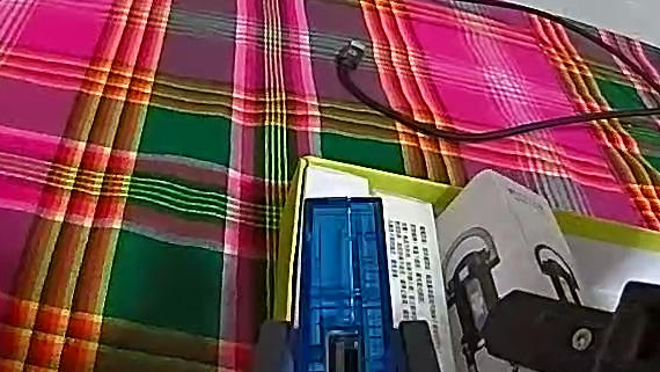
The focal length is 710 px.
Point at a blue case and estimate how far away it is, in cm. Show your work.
Pixel: (343, 301)
Edges: (293, 337), (391, 337)
Span in pixels = 391 - 293 = 98 px
Real span ≈ 1.7 cm
Depth = focal length * real span / span in pixels = 710 * 1.7 / 98 = 12.3 cm
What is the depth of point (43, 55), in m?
0.303
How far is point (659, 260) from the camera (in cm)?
26.9
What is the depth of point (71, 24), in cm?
32.8
